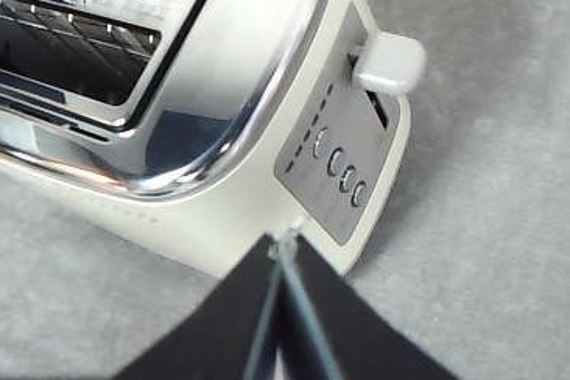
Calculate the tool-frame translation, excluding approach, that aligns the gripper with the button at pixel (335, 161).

2.0 centimetres to the right; 6.6 centimetres down.

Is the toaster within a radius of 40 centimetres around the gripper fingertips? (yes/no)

Yes.

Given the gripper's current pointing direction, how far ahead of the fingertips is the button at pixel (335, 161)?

18.9 centimetres.

